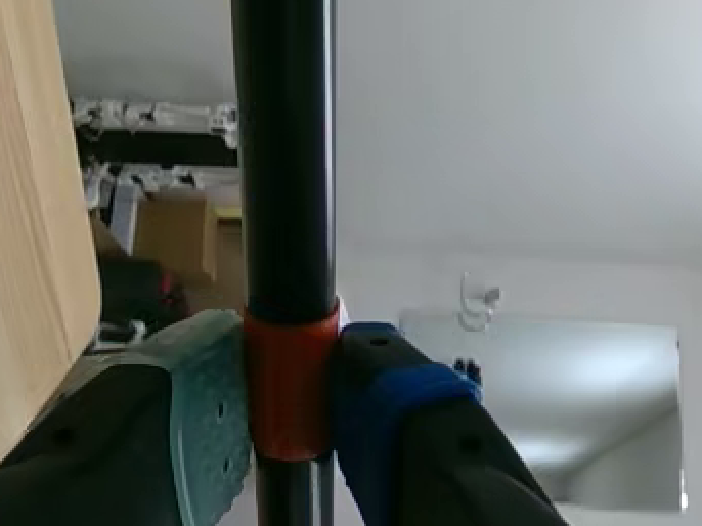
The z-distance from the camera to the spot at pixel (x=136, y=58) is 6.1 feet.
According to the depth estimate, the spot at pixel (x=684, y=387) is 8.3 feet from the camera.
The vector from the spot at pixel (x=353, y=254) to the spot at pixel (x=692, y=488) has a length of 4.3 feet.
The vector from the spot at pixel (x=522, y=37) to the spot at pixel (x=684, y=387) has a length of 4.5 feet.
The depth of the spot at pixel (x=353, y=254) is 8.9 feet.
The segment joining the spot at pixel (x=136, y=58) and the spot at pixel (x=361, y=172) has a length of 2.3 feet.
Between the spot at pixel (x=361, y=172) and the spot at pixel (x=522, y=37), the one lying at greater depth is the spot at pixel (x=361, y=172).
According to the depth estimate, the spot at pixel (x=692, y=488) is 7.9 feet from the camera.
